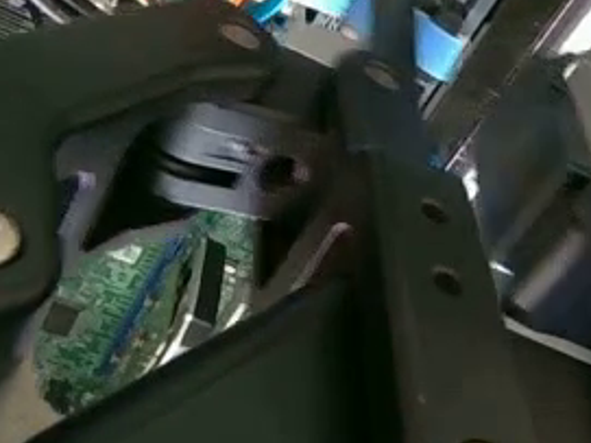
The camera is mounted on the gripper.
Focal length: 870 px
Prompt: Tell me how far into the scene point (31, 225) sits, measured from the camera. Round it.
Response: Along the camera's viewing axis, point (31, 225) is 7 centimetres out.

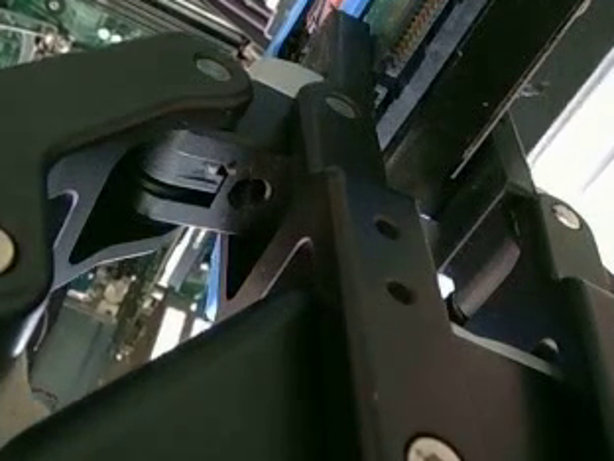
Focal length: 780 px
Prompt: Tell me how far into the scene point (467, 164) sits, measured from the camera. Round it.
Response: Along the camera's viewing axis, point (467, 164) is 14 centimetres out.

